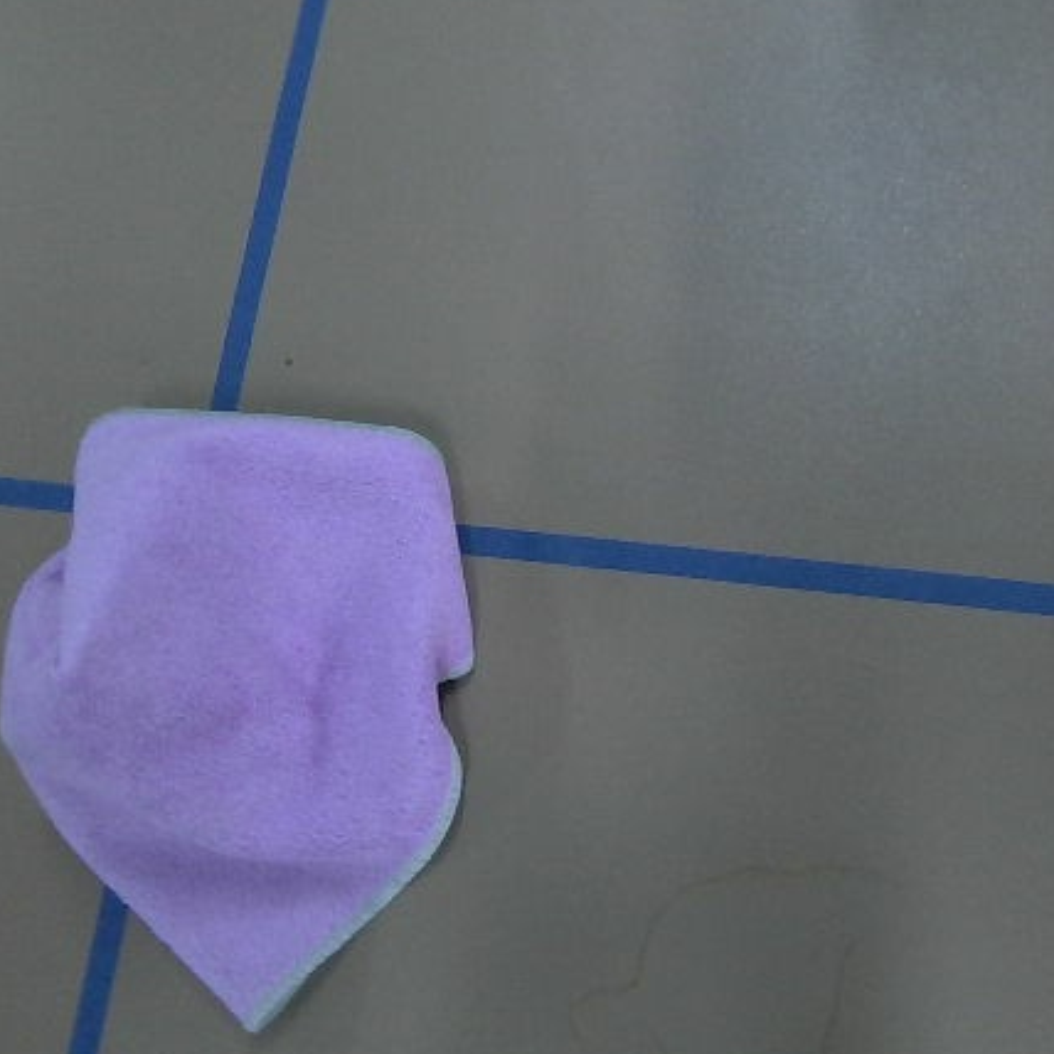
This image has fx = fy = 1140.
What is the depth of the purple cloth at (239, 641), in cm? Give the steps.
True span ≈ 17.5 cm
Opposite edges: (207, 984), (261, 418)
Apparent span = √((261 - 207)² + (984 - 418)²) = 569 px
Distance = focal length · true span / apparent span = 1140 · 17.5 / 569 = 35.1 cm
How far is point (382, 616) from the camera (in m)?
0.35
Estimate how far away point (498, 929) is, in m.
0.35
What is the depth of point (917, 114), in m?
0.40
